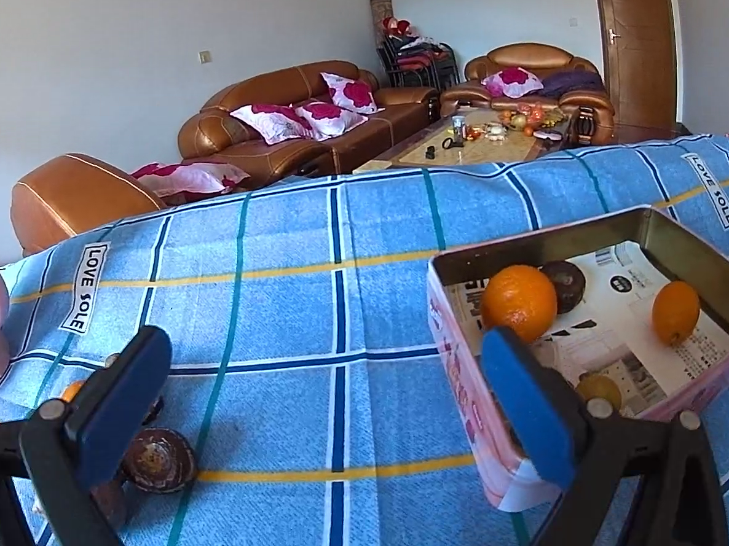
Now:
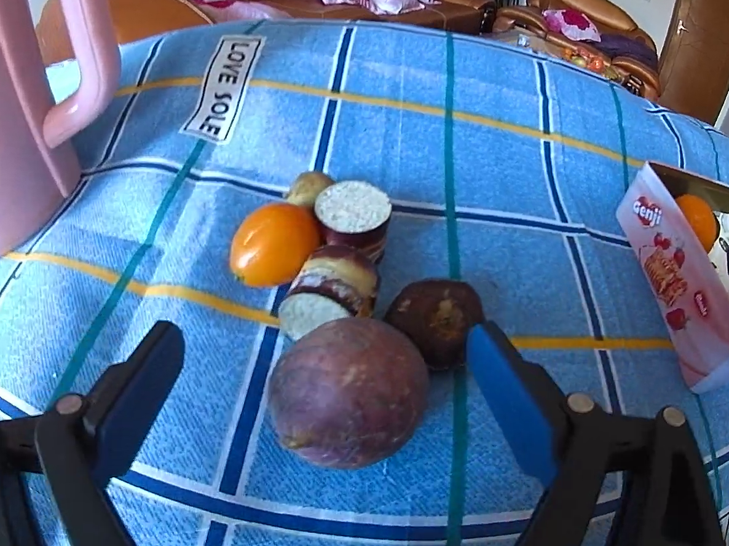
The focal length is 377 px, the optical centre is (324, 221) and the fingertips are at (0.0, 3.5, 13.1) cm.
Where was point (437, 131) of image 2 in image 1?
[227, 296]
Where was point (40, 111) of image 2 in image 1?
out of view
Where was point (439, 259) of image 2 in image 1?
[199, 411]
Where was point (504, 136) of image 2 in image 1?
[291, 281]
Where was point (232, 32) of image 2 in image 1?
[92, 240]
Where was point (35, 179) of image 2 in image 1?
out of view
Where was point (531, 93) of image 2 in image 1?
[320, 227]
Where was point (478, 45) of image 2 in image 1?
[272, 196]
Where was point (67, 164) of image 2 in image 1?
out of view
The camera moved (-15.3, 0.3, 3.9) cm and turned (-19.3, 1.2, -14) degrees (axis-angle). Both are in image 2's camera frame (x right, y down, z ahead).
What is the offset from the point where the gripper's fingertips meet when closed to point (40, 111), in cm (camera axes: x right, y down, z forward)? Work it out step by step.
Match in image 1: out of view, so can't triangulate
Estimated depth ≈ 16.7 cm
Right of the camera ≈ -16.6 cm
Down from the camera ≈ -6.5 cm
From the fingertips = (right, down, depth) - fingertips = (-16.6, -6.5, 16.7) - (0.0, 3.5, 13.1) = (-16.6, -10.0, 3.6) cm
If I closed now, would that point be between the fingertips? no
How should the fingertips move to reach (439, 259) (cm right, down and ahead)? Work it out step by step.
Match in image 1: (199, 411)
Lens distortion: too large to triangulate
Estimated depth ≈ 17.8 cm
Right of the camera ≈ 5.6 cm
Down from the camera ≈ 1.9 cm
From the fingertips = (right, down, depth) - fingertips = (5.6, 1.9, 17.8) - (0.0, 3.5, 13.1) = (5.6, -1.6, 4.7) cm
If I closed now, would that point be between the fingertips? no
